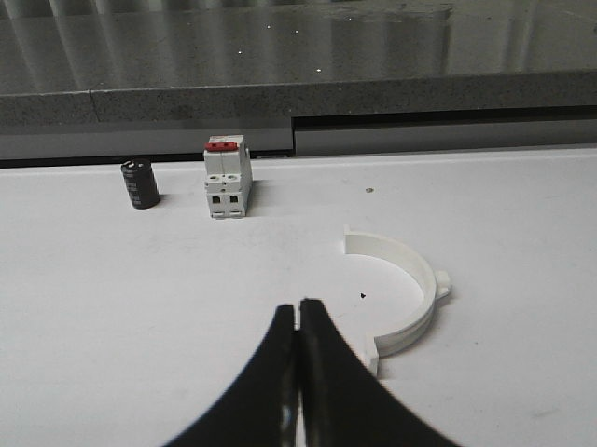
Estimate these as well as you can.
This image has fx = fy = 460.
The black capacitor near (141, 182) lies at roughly 47.5 centimetres from the camera.
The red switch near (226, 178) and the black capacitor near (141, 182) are 9.5 centimetres apart.
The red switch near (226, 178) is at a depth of 44.9 centimetres.
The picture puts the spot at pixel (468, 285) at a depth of 36.6 centimetres.
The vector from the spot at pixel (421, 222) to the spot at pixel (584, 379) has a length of 19.2 centimetres.
